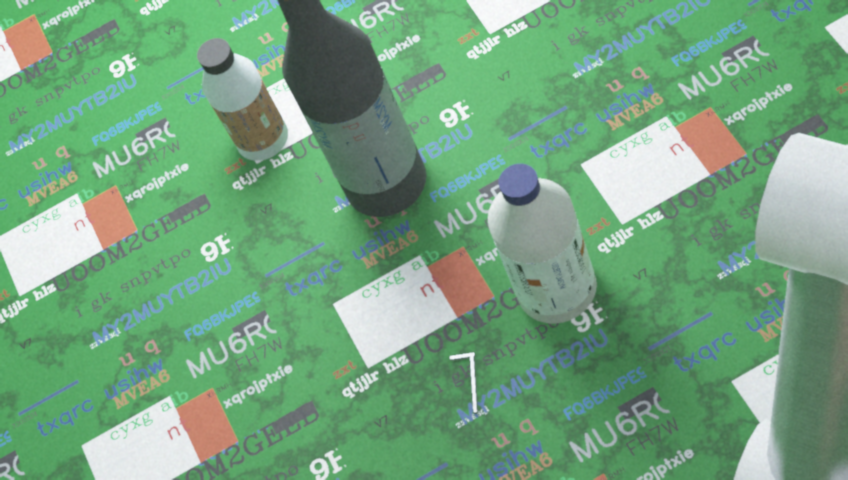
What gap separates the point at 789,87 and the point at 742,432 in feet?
1.067

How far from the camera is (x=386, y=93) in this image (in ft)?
4.610

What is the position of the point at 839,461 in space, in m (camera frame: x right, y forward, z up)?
(0.262, 1.081, -0.140)

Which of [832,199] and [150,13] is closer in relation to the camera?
[832,199]

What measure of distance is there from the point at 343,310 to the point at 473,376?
0.138 metres

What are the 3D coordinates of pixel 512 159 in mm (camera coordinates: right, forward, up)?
(78, 1512, 71)

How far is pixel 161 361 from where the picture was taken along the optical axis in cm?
149.3

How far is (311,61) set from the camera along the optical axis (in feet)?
4.392

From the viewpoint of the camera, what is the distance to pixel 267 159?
157.6 cm

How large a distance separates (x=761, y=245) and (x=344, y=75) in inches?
18.19

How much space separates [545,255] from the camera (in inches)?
52.21

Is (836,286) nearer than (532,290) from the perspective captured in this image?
Yes

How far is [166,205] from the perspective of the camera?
62.07 inches

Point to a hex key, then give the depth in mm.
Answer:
[472, 377], 1410 mm

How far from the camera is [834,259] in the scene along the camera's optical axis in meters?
0.967

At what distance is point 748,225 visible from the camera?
142.4 centimetres

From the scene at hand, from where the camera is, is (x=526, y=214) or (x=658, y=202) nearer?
(x=526, y=214)

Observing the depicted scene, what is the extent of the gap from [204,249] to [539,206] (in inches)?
14.68
